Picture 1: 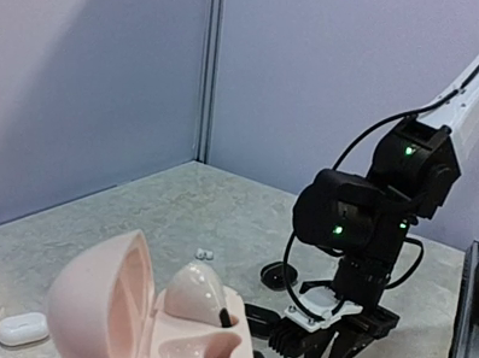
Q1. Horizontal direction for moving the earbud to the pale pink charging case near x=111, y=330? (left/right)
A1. Left

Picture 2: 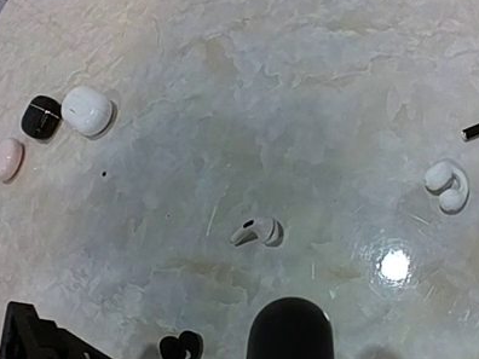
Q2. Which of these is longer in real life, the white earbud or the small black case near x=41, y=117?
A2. The small black case

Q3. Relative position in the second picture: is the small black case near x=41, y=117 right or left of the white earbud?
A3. Left

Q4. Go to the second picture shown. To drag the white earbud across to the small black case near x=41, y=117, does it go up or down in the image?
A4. Up

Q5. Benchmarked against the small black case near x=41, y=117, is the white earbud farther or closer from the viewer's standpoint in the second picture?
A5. Closer

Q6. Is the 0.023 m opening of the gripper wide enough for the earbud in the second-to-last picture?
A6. Yep

